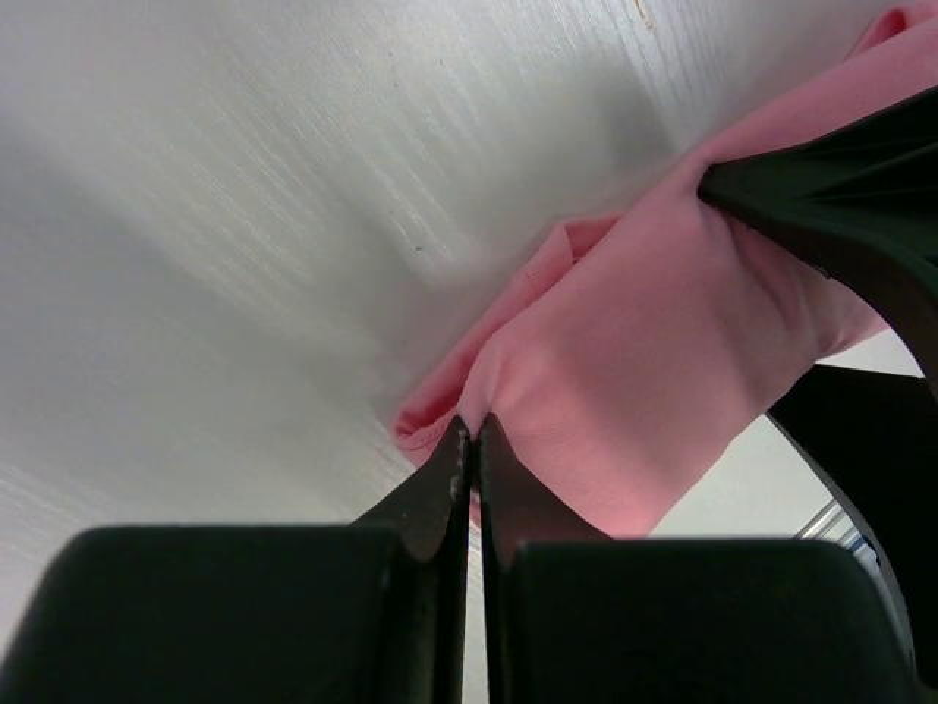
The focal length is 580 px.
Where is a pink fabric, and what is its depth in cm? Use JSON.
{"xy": [660, 352], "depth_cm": 16.1}
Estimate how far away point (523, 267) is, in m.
0.165
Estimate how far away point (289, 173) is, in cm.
12.9
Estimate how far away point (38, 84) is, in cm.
10.3
